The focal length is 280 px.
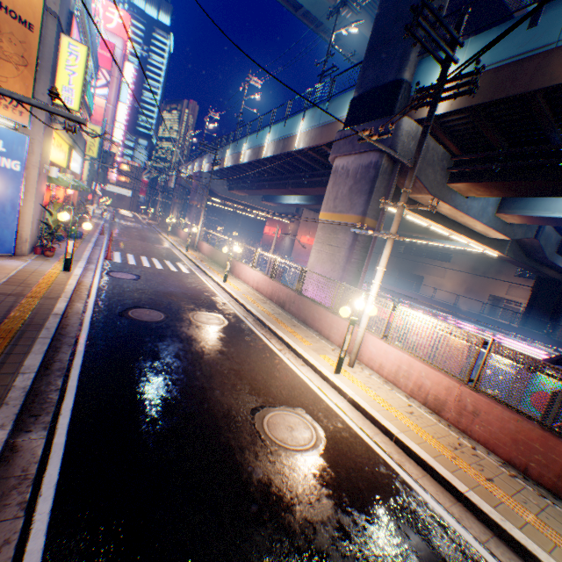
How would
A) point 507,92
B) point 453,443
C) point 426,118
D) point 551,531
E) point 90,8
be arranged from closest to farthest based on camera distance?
1. point 551,531
2. point 453,443
3. point 426,118
4. point 507,92
5. point 90,8

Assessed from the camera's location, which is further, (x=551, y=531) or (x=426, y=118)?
(x=426, y=118)

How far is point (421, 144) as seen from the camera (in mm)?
7727

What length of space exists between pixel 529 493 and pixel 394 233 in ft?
20.1

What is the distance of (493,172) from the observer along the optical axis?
12.0 meters

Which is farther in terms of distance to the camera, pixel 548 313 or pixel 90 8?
pixel 548 313

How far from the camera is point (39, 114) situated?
33.6ft

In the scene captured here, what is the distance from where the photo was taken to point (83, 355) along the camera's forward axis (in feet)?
19.8

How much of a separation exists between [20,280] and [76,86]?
8.17m

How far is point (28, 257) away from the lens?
11070 millimetres

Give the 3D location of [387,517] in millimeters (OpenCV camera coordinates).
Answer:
(1544, 3425, 4066)

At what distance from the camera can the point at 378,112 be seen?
1233 centimetres

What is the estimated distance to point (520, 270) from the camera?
4212cm

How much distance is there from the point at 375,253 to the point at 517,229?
162 ft

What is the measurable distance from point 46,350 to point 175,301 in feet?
18.8

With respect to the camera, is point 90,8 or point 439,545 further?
point 90,8

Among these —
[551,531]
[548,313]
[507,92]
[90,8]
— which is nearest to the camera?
[551,531]

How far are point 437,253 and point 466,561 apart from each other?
5626cm

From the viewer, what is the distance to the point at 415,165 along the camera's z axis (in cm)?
780

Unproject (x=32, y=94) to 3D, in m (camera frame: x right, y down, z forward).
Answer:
(-8.58, -6.45, 9.72)

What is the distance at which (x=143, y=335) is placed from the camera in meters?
7.61

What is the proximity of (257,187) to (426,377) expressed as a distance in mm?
28633

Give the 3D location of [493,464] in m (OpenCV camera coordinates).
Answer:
(4.30, 3.70, 5.68)
